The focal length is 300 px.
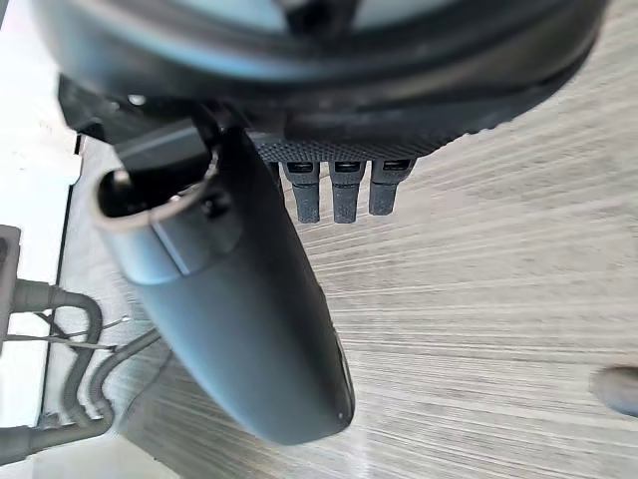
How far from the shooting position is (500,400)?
54.1 cm

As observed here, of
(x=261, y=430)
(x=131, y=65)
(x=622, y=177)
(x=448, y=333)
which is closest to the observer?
(x=131, y=65)

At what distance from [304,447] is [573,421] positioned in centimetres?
63.6

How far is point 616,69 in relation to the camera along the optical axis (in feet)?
1.535

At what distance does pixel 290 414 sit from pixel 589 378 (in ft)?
1.960

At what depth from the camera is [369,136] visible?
69mm

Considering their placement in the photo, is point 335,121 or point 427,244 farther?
point 427,244

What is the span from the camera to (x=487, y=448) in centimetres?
54.6

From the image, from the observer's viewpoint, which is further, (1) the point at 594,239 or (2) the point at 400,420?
(2) the point at 400,420

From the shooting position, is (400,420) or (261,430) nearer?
(261,430)

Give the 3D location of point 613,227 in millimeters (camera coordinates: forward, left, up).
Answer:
(460, -446, 29)

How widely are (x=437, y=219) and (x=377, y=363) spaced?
36.1 cm

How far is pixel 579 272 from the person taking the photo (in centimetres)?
48.3

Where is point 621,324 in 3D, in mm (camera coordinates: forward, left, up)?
(444, -445, -119)

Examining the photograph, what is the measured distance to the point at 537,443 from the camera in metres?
0.498

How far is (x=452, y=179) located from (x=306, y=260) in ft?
2.091

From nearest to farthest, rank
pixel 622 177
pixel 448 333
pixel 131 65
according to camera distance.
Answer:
pixel 131 65 < pixel 622 177 < pixel 448 333

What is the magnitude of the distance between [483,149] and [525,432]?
0.517 m

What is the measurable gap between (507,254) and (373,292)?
301mm

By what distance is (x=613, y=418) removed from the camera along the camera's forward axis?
17.26 inches

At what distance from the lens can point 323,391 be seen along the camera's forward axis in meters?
0.075

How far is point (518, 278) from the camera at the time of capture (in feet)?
1.771

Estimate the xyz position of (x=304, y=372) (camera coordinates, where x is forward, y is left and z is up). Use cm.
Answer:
(7.1, 0.5, -3.0)
